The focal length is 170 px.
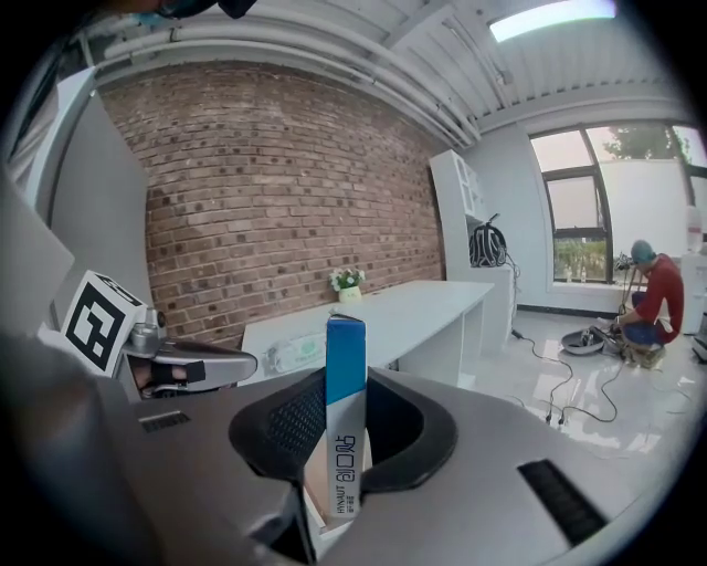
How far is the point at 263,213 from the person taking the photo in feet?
2.356

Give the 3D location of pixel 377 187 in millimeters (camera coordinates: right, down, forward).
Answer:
(175, -687, 1100)

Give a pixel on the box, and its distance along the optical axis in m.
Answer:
(345, 411), 0.091 m

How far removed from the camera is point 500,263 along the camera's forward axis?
1265 mm

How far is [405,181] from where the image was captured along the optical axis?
1275mm

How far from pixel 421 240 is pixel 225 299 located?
1470mm

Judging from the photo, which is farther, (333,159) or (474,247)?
(474,247)

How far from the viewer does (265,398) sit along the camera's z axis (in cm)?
6.2

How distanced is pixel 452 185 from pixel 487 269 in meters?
0.836

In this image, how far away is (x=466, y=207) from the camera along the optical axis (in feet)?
4.280

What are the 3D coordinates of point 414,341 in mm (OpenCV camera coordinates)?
(162, 153, 410)

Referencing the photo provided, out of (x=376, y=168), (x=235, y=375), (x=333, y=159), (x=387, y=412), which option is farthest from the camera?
(x=376, y=168)

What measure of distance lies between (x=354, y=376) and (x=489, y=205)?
293.6 centimetres

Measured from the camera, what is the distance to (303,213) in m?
0.829

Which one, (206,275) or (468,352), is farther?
(468,352)

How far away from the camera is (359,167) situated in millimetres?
1009

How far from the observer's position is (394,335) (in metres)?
0.456

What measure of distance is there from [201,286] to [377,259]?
100.3cm
